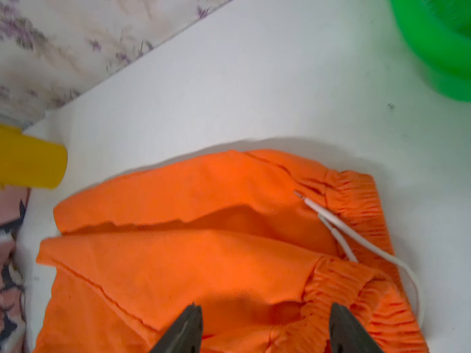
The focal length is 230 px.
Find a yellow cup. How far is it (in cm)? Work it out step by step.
Location: (14, 159)
Opposite edges: (10, 184), (13, 127)
Span in pixels = √((13 − 10)² + (184 − 127)²) = 57 px
Real span ≈ 9.3 cm
Depth = focal length × real span ÷ span in pixels = 230 × 9.3 ÷ 57 = 37.5 cm
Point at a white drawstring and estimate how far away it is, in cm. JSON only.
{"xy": [327, 218], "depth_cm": 19.4}
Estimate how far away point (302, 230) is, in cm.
21.0
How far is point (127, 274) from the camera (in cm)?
27.7
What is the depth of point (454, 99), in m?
0.187
